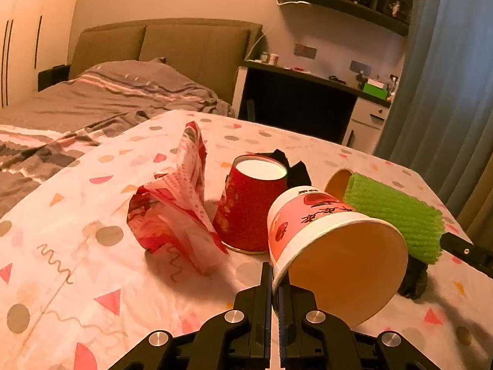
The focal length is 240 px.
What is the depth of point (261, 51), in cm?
159.0
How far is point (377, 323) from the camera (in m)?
0.20
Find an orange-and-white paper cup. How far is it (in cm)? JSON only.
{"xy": [347, 256], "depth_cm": 14.4}
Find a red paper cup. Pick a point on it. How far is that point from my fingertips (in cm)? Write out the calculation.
Where the fingertips would meet: pixel (274, 274), depth ≈ 13.1 cm
Red paper cup: pixel (256, 179), depth ≈ 20.5 cm
Forward = object depth − fingertip depth = 20.5 − 13.1 = 7.4 cm
Right of the fingertips ≈ -1.6 cm
Down from the fingertips ≈ -6.2 cm
Straight-line distance = √(forward² + right² + down²) = √(7.4² + (-1.6)² + (-6.2)²) = 9.8 cm
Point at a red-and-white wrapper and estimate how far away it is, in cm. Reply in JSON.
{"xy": [166, 213], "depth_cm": 17.6}
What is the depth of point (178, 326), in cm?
16.1
